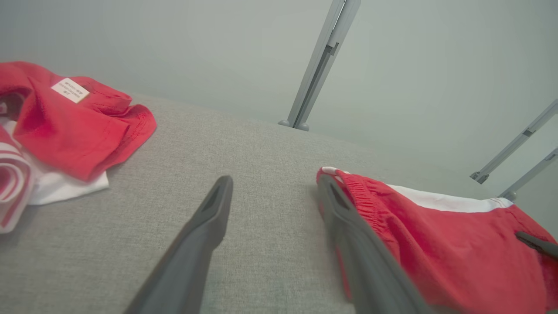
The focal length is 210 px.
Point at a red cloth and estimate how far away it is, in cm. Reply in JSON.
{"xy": [84, 135], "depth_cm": 17.8}
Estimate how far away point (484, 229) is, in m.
0.262
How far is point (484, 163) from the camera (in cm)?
99.3
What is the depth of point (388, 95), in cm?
71.7
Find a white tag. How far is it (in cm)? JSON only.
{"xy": [68, 88], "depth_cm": 20.4}
